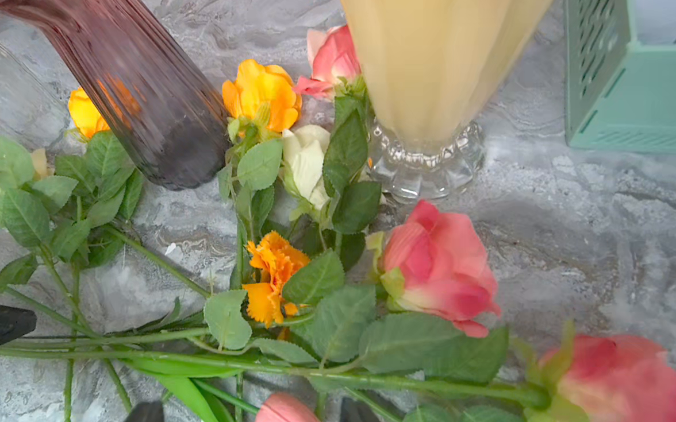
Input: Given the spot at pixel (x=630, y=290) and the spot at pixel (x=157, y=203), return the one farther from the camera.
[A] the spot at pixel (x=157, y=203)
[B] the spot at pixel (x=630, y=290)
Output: [A]
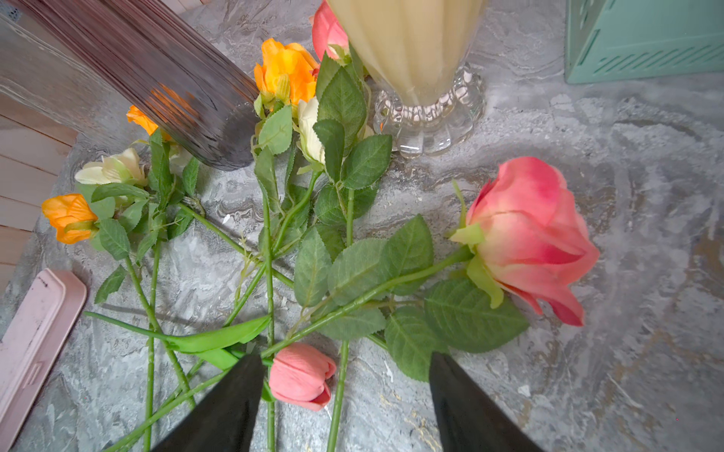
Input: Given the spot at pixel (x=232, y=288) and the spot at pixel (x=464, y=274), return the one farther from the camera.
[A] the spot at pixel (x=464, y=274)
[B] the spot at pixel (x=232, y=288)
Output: [B]
